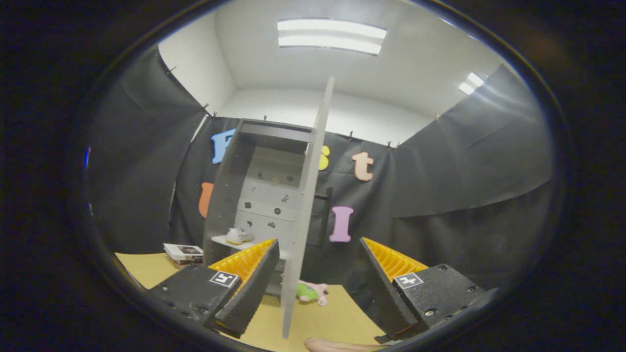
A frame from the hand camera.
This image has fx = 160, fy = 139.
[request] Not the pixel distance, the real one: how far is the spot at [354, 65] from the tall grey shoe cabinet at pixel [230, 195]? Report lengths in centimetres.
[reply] About 200 cm.
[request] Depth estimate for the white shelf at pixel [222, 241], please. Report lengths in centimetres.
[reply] About 55 cm.
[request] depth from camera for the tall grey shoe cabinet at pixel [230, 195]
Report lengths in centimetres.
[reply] About 70 cm.
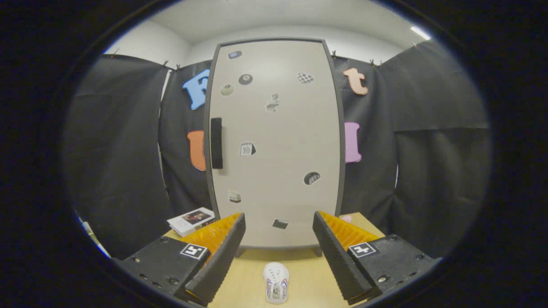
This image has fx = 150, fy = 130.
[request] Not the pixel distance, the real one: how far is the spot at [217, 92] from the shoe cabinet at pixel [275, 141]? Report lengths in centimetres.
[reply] About 23 cm.
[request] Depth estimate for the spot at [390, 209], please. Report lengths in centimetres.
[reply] About 81 cm.
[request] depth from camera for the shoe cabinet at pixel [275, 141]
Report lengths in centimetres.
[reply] About 36 cm.
